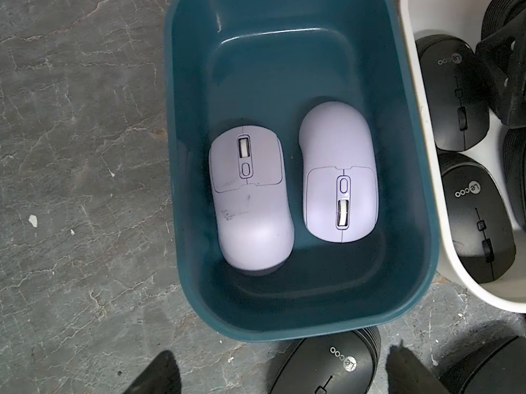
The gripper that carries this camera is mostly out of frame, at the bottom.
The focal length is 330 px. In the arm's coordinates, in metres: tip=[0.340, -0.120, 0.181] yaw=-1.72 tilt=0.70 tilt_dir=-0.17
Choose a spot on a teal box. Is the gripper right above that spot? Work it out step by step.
Teal box: at (283, 34)
Spot straight below the gripper: (282, 320)
Offset right in the picture: about 0.003 m
Offset up in the picture: about 0.223 m
Picture right, in the arm's axes = (cos(yaw), sin(yaw)) = (cos(-1.72), sin(-1.72)) = (-0.149, -0.989)
Picture up, in the arm's axes = (-sin(yaw), cos(yaw)) = (0.989, -0.149)
Move = offset right * picture right + offset up * picture up = 0.003 * (-0.149, -0.989) + 0.223 * (0.989, -0.149) = (0.220, -0.036) m
New position = tip + move = (0.340, -0.120) + (0.220, -0.036) = (0.560, -0.156) m
Length of the move = sqrt(0.220^2 + (-0.036)^2) = 0.223 m
Lined up (within 0.02 m)? 0.223 >= 0.02, so no
